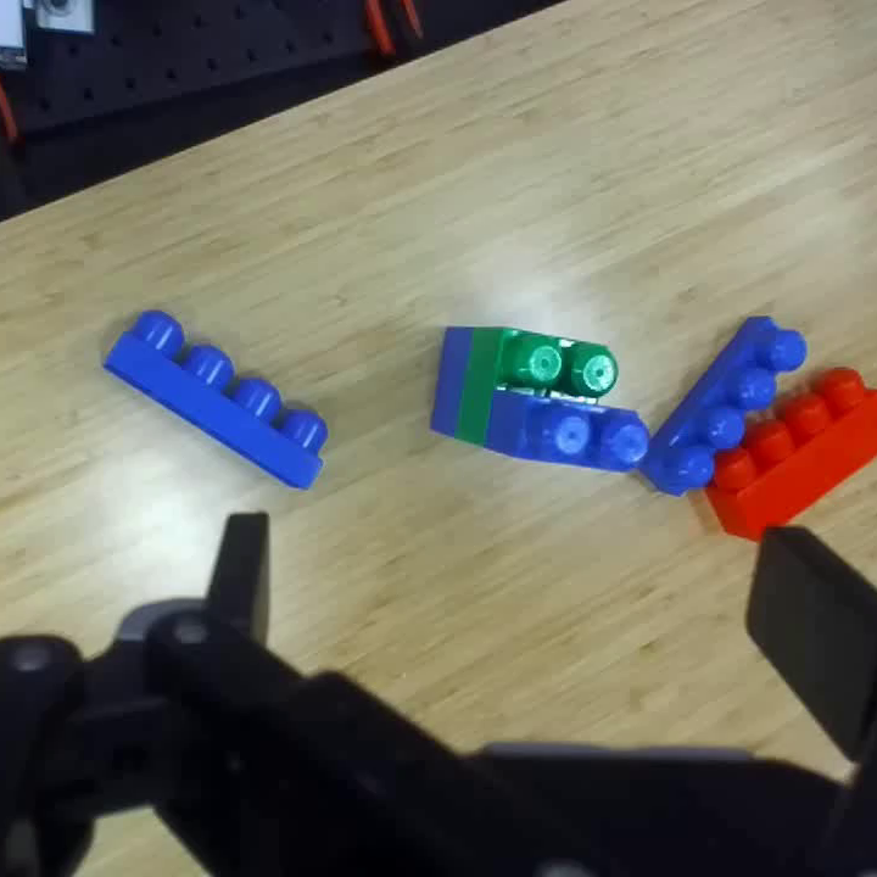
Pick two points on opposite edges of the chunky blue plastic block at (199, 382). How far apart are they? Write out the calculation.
True size ~ 12.4 cm
Edge pixels: (124, 334), (321, 460)
Apparent size = sqrt((321 - 124)**2 + (460 - 334)**2) = 234 px
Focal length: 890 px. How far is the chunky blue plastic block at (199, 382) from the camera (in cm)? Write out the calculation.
Depth = focal length * true size / apparent size = 890 * 12.4 / 234 = 47.2 cm
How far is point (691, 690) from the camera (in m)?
0.615
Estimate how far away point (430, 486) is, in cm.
54.0
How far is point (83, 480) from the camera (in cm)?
49.0
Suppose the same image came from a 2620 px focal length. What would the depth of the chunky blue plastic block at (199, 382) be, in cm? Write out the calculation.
Depth = focal length * true size / apparent size = 2620 * 12.4 / 234 = 138.8 cm
